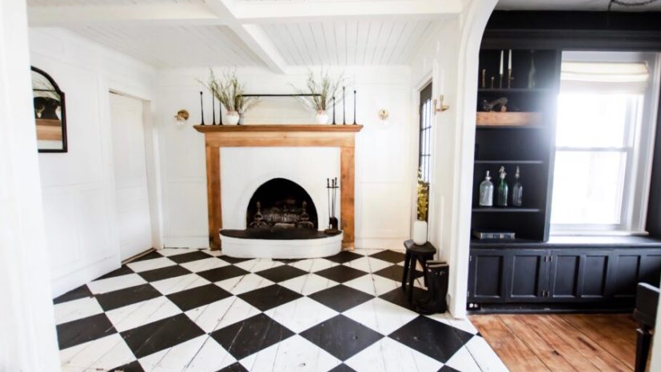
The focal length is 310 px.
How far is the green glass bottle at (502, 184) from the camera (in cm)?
273.0
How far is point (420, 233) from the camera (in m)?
2.72
